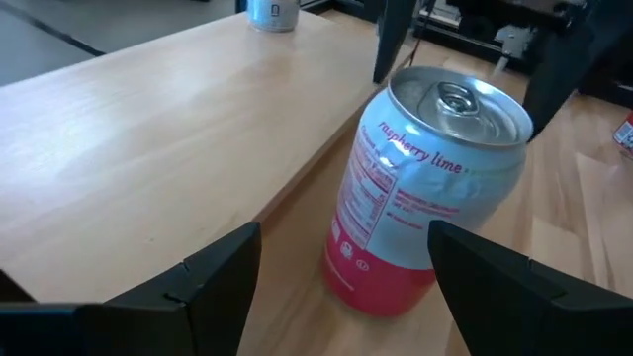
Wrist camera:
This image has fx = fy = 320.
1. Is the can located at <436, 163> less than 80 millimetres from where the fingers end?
Yes.
